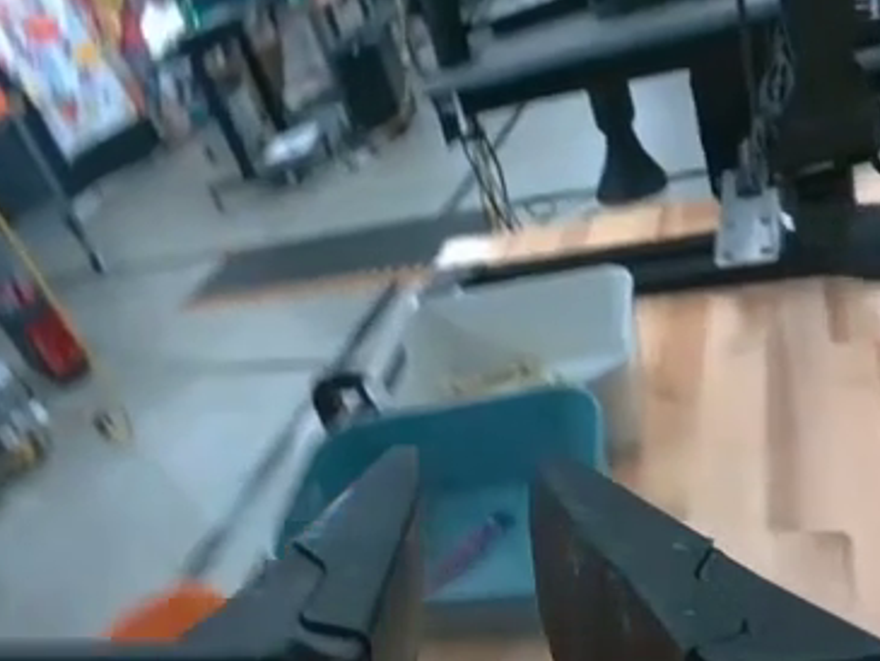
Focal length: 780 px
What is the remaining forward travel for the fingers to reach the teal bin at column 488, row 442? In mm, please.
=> about 388 millimetres
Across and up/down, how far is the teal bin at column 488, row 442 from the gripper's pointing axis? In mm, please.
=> 44 millimetres right, then 192 millimetres down
